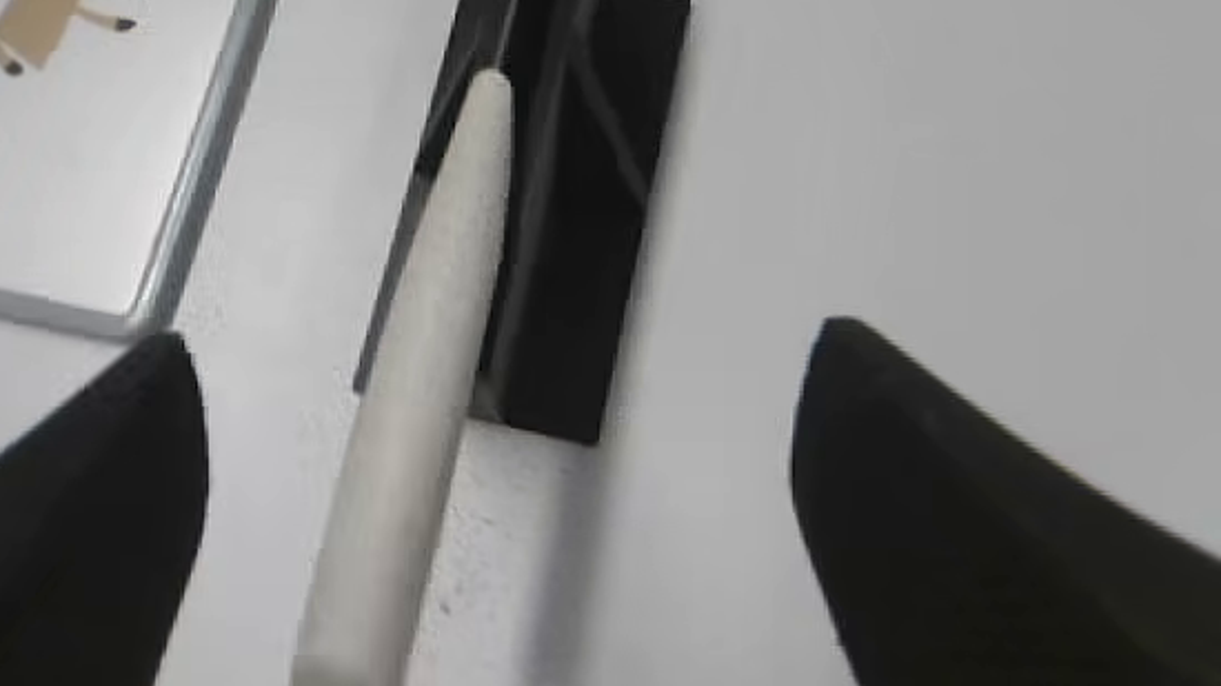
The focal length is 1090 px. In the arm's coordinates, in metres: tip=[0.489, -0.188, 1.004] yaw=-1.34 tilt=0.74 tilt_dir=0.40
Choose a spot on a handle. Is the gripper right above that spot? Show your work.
Handle: pixel (411, 471)
Spot straight below the gripper: (599, 487)
Gap right in the picture ≈ -0.026 m
Gap up in the picture ≈ -0.002 m
Picture right, in the arm's axes = (cos(yaw), sin(yaw)) = (cos(-1.34), sin(-1.34)) = (0.229, -0.973)
Picture up, in the arm's axes = (-sin(yaw), cos(yaw)) = (0.973, 0.229)
Move = gap right × picture right + gap up × picture up = -0.026 × (0.229, -0.973) + (-0.002) × (0.973, 0.229) = (-0.008, 0.025) m
Target = tip + move = (0.489, -0.188) + (-0.008, 0.025) = (0.481, -0.163) m
Length of the move = √((-0.008)² + 0.025²) = 0.026 m
Lined up (within 0.02 m)? 0.026 ≥ 0.02, so no
